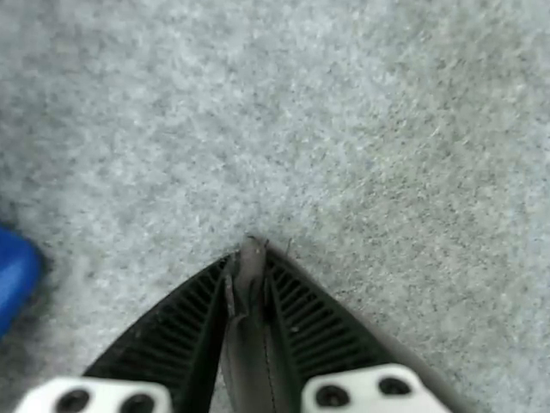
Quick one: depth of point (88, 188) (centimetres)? 11.1 centimetres.
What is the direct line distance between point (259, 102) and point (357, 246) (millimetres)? 56 millimetres.
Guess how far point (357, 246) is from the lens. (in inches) 5.1 inches.
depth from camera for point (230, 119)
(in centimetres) 11.3 centimetres.
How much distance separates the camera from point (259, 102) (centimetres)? 11.3 centimetres.
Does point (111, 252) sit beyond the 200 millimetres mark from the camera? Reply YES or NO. NO.
